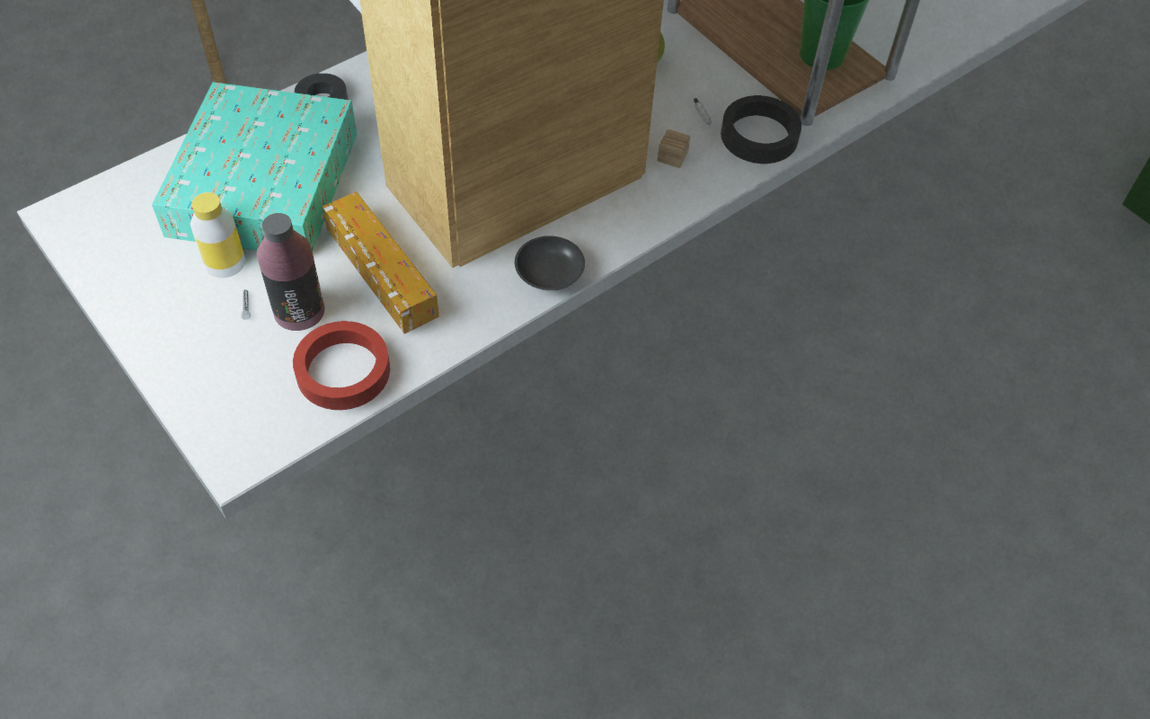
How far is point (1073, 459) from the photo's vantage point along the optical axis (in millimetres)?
2213

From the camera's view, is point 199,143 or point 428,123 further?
point 199,143

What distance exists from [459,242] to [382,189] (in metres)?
0.17

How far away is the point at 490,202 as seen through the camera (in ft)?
4.42

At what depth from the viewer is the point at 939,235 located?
252.9 centimetres

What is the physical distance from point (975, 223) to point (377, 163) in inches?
60.16

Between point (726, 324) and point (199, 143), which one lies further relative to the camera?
point (726, 324)

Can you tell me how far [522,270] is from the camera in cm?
138.6

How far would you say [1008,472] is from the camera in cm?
219.3

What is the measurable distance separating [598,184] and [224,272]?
0.45 metres

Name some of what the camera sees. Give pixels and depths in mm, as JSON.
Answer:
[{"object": "bowl", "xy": [549, 262], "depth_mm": 1400}, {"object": "plug", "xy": [703, 111], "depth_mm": 1550}]

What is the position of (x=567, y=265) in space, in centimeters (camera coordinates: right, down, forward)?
(-0.9, -11.0, 139.9)

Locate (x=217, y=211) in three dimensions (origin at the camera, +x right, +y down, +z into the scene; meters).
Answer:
(-0.391, -0.162, 1.310)

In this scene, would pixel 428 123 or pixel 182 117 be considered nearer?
pixel 428 123

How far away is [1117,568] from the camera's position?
2.08m

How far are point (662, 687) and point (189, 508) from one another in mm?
879

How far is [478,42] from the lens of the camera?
115.8 centimetres

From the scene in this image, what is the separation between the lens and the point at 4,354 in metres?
2.28
